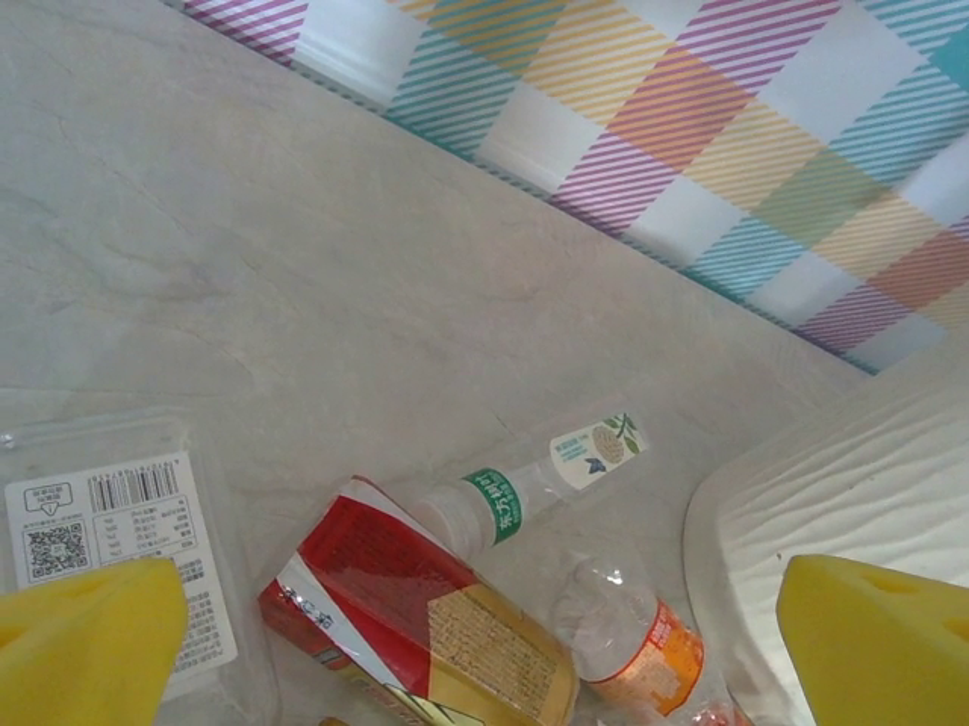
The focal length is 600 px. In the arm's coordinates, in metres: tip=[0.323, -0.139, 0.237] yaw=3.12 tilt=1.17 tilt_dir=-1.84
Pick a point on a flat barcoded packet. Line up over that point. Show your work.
Flat barcoded packet: at (108, 521)
Where the gripper would land: (235, 715)
Error right in the image: about -0.062 m
Error up in the image: about 0.058 m
Image right, in the arm's axes = (cos(yaw), sin(yaw)) = (cos(3.12), sin(3.12)) = (-1.000, 0.022)
Image up, in the arm's axes = (-sin(yaw), cos(yaw)) = (-0.022, -1.000)
Move = error right * image right + error up * image up = -0.062 * (-1.000, 0.022) + 0.058 * (-0.022, -1.000) = (0.061, -0.059) m
Target = tip + move = (0.323, -0.139) + (0.061, -0.059) = (0.384, -0.198) m
Length of the move = sqrt(0.061^2 + (-0.059)^2) = 0.085 m
Lined up before the move (within 0.02 m)? 0.085 >= 0.02, so no
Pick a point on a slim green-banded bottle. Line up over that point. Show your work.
Slim green-banded bottle: at (530, 477)
Where the gripper would land: (235, 715)
Error right in the image: about 0.124 m
Error up in the image: about 0.118 m
Image right, in the arm's axes = (cos(yaw), sin(yaw)) = (cos(3.12), sin(3.12)) = (-1.000, 0.022)
Image up, in the arm's axes = (-sin(yaw), cos(yaw)) = (-0.022, -1.000)
Move = error right * image right + error up * image up = 0.124 * (-1.000, 0.022) + 0.118 * (-0.022, -1.000) = (-0.127, -0.115) m
Target = tip + move = (0.323, -0.139) + (-0.127, -0.115) = (0.196, -0.254) m
Length of the move = sqrt((-0.127)^2 + (-0.115)^2) = 0.171 m
Lined up before the move (within 0.02 m)? 0.171 >= 0.02, so no
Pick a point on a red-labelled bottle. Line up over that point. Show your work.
Red-labelled bottle: at (657, 660)
Where the gripper would land: (235, 715)
Error right in the image: about 0.195 m
Error up in the image: about 0.032 m
Image right, in the arm's axes = (cos(yaw), sin(yaw)) = (cos(3.12), sin(3.12)) = (-1.000, 0.022)
Image up, in the arm's axes = (-sin(yaw), cos(yaw)) = (-0.022, -1.000)
Move = error right * image right + error up * image up = 0.195 * (-1.000, 0.022) + 0.032 * (-0.022, -1.000) = (-0.196, -0.028) m
Target = tip + move = (0.323, -0.139) + (-0.196, -0.028) = (0.127, -0.167) m
Length of the move = sqrt((-0.196)^2 + (-0.028)^2) = 0.198 m
Lined up before the move (within 0.02 m)? 0.198 >= 0.02, so no
